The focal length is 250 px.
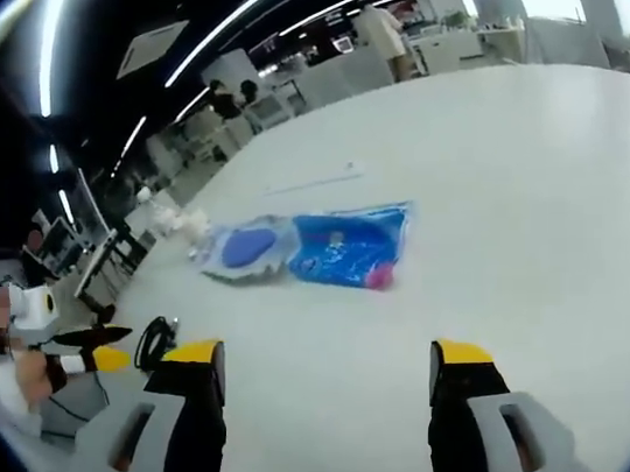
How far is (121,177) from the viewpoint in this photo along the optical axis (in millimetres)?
3949

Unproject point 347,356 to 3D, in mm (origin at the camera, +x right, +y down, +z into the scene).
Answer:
(26, 100, 187)

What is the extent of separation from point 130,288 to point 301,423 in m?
0.724

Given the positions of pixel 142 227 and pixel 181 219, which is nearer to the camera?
pixel 181 219

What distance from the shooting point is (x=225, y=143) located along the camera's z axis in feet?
13.389

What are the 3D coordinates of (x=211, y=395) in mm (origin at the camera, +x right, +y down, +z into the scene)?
(-38, 58, 70)

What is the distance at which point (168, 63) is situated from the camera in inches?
123.20

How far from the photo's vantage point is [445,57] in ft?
6.554

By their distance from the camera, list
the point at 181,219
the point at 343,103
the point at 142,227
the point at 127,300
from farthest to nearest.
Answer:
the point at 142,227, the point at 343,103, the point at 127,300, the point at 181,219

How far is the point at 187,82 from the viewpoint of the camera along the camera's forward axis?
384.3 cm

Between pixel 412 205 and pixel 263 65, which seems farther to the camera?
pixel 263 65

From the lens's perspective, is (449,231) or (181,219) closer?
(449,231)

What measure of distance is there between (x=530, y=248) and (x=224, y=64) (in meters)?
5.399

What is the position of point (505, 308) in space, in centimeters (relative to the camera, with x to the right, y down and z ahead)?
(14.6, 5.7, 14.2)

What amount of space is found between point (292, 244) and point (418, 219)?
0.155 m

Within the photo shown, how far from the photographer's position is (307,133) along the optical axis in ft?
2.359

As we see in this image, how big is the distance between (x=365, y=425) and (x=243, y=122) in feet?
13.159

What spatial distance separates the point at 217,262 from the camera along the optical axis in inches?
15.37

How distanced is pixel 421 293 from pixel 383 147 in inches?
11.99

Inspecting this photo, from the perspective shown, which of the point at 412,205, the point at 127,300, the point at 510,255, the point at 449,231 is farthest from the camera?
the point at 127,300

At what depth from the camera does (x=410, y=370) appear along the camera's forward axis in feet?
0.502

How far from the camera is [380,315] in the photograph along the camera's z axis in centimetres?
20.0

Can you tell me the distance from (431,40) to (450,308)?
3129 mm
